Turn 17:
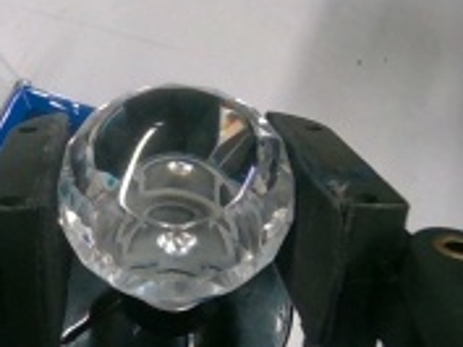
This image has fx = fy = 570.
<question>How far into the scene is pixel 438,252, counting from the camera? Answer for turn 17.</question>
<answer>80 mm</answer>
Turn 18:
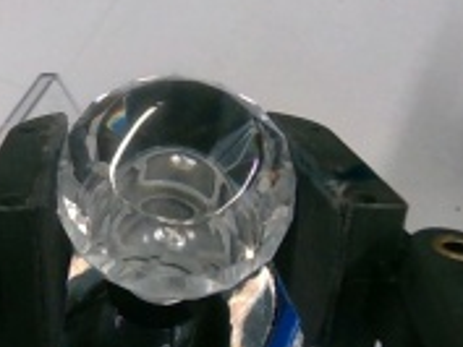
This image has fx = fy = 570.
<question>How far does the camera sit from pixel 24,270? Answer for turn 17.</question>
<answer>76 mm</answer>
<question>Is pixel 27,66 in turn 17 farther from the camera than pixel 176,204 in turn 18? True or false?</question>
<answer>true</answer>
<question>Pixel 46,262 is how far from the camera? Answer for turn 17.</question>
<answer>77 mm</answer>
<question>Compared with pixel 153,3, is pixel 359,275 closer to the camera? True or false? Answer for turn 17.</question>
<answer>true</answer>
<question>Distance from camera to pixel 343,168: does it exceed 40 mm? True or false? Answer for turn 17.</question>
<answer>true</answer>
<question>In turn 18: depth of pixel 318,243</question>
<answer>86 mm</answer>
